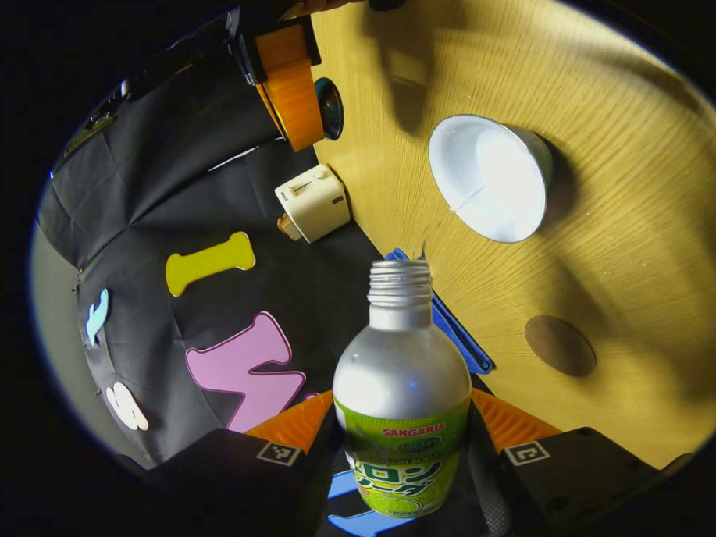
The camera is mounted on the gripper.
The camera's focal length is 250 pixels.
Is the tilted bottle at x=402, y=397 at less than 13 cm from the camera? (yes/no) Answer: Yes.
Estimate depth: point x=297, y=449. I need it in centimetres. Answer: Close to 6.5 cm.
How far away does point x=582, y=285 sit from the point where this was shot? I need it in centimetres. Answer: Approximately 12.7 cm.
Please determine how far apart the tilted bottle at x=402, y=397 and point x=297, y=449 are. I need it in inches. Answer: The distance is about 1.8 in.
